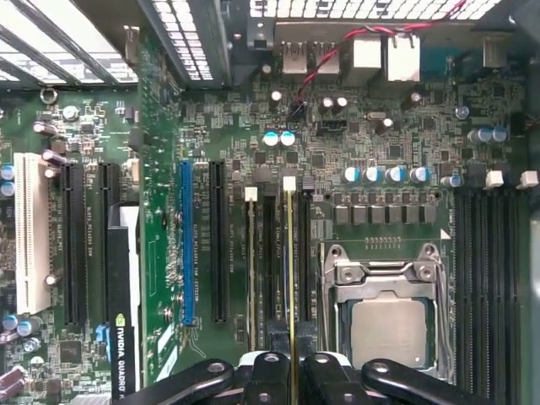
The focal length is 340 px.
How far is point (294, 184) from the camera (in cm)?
17.6
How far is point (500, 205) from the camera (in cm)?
19.8
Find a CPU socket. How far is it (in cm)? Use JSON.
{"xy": [388, 316], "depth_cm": 19.1}
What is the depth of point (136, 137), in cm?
12.9
